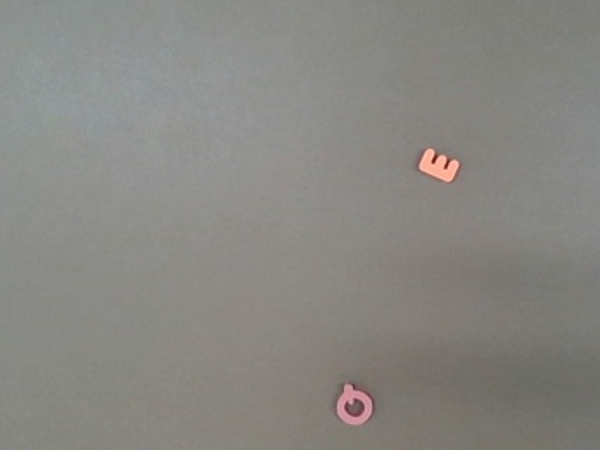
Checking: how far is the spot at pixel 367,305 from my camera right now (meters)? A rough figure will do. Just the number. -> 0.60
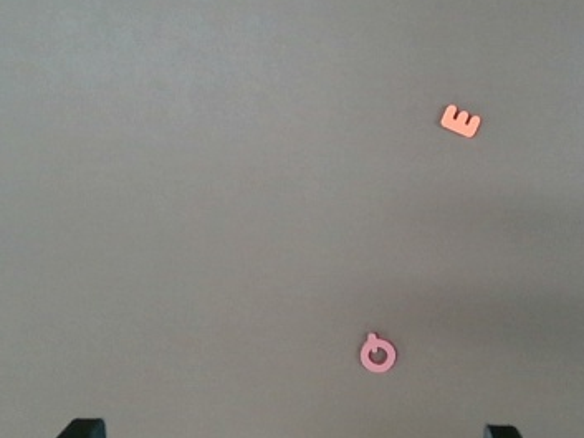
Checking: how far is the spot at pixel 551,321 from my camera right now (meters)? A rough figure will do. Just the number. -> 0.59
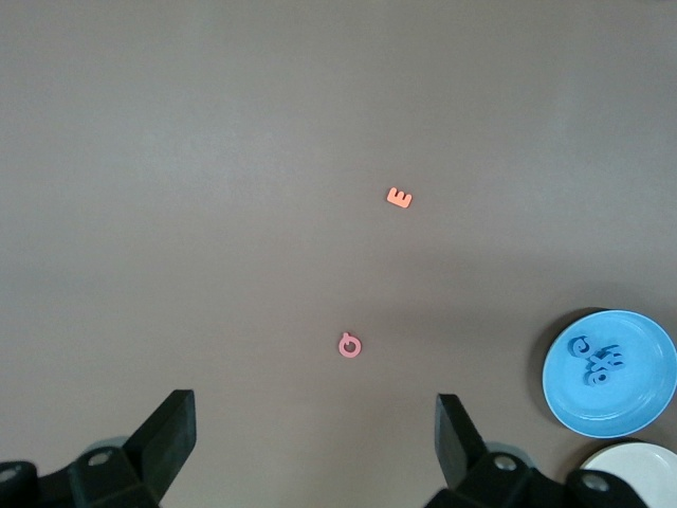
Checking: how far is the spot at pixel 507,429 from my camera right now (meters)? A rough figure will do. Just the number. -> 0.64
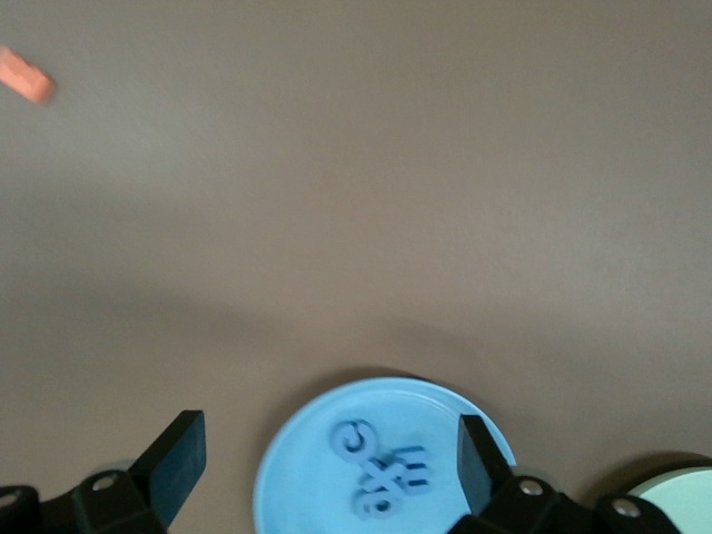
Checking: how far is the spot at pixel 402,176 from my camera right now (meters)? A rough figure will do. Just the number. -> 0.32
